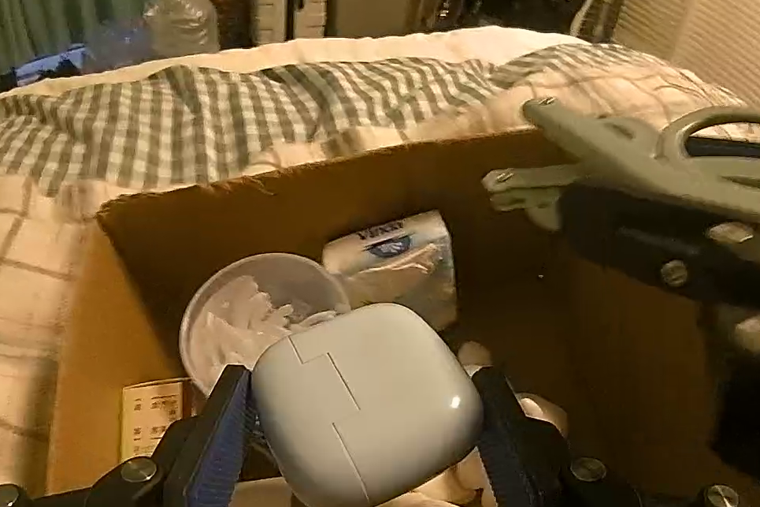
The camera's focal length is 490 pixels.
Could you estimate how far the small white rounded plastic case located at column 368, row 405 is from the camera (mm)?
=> 98
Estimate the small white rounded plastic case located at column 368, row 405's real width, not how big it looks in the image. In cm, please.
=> 4.5
